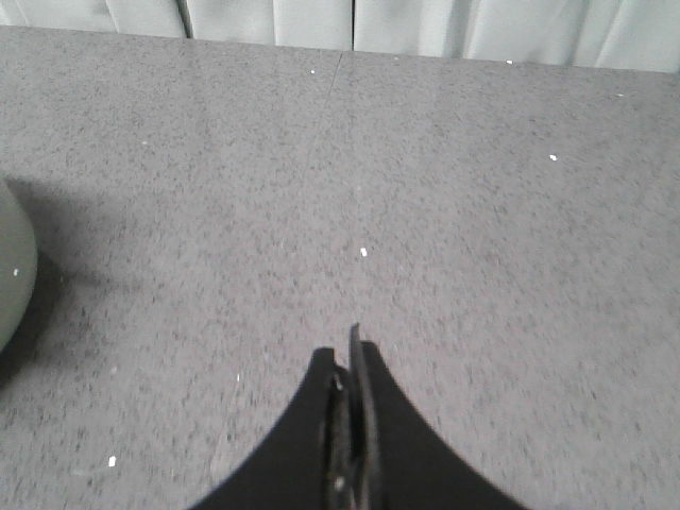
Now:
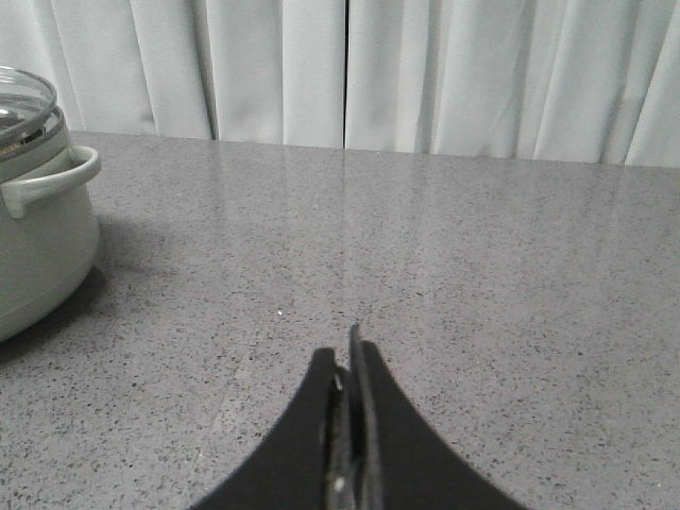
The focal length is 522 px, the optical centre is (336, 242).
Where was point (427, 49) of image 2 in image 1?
out of view
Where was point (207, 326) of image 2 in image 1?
[176, 385]
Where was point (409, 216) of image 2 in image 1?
[432, 178]
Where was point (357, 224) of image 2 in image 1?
[366, 195]
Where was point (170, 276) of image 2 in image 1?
[132, 293]
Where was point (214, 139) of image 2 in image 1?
[188, 38]
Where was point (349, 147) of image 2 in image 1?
[359, 49]
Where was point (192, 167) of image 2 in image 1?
[161, 91]
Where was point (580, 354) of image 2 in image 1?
[640, 434]
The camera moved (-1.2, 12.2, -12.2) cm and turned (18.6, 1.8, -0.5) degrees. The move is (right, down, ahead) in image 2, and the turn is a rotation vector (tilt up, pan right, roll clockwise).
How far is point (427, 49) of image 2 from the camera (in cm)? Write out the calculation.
Same point in image 1: out of view, so can't triangulate
Depth by eye ≈ 68.4 cm
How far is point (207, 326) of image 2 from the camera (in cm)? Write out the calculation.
Same point in image 1: (176, 385)
Lens distortion: small
Corrected for the turn = (176, 385) rotated by (-18.6, -1.8, 0.5) degrees = (128, 594)
Shift in y = 594 - 326 = 268 px
Pixels from centre = 594 - 242 = 352 px
Depth = (focal length · move down - pixels from centre · move ahead) / shift = (522 · 12.2 - 352 · (-12.2)) / 268 = (6368.4 - (-4294.4)) / 268 = 10662.8 / 268 = 39.8 cm
